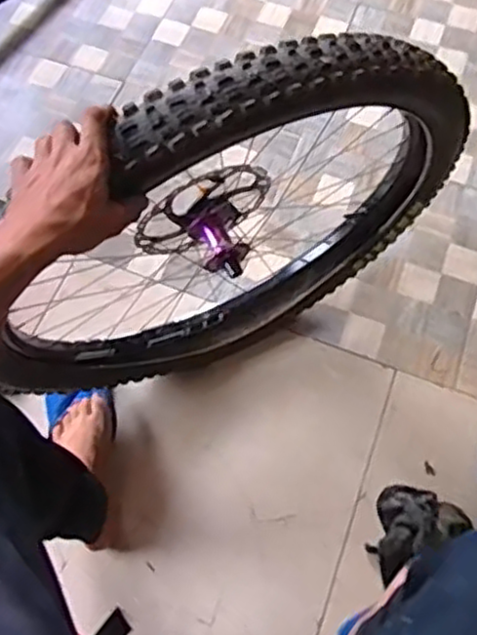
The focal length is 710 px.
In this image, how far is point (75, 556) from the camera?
43.04 inches

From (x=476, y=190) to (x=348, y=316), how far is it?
368mm

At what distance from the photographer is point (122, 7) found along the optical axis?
58.91 inches

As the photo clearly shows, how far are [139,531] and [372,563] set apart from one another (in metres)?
0.345

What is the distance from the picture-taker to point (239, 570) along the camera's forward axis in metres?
1.101

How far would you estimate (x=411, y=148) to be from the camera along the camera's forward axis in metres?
0.934

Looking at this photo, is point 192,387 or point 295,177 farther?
point 295,177

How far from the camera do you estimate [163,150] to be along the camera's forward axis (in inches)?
23.48

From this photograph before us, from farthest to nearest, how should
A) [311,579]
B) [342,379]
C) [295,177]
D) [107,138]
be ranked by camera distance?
[295,177], [342,379], [311,579], [107,138]

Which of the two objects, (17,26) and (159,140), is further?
(17,26)

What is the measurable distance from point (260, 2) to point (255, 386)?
2.896 feet

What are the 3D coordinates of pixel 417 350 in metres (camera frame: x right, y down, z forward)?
(0.300, 0.050, 1.220)

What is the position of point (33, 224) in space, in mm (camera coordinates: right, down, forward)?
(-158, -72, 536)

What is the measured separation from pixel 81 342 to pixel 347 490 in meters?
0.465

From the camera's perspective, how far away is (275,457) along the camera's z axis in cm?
116.5

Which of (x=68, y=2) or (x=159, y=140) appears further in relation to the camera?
(x=68, y=2)

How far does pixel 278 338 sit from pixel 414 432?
0.262m

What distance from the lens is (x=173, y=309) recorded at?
3.753 ft

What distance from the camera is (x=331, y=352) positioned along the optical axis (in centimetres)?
122.8

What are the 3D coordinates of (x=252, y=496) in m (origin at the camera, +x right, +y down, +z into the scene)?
(0.020, 0.267, 1.138)

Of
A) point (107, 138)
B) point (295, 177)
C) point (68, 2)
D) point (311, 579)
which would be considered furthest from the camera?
point (68, 2)

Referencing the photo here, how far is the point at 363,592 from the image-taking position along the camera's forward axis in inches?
42.34

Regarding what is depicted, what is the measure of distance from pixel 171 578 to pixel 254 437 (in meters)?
0.239
